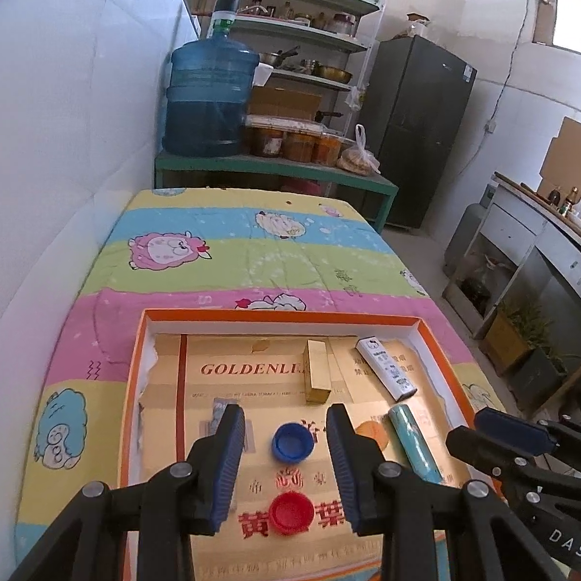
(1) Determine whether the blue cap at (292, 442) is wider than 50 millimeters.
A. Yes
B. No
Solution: B. No
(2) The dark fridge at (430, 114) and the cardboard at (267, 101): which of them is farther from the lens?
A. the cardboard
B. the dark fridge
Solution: B. the dark fridge
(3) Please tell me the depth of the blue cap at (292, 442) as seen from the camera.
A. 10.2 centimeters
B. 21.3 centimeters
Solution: B. 21.3 centimeters
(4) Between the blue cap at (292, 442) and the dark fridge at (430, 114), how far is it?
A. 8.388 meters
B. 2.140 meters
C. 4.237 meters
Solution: B. 2.140 meters
